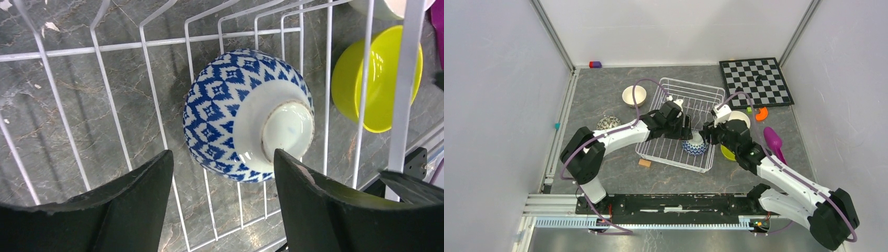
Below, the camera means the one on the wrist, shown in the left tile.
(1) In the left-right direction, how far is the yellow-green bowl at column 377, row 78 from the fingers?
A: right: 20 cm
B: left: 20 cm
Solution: A
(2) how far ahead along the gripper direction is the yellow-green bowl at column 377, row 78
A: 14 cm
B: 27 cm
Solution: A
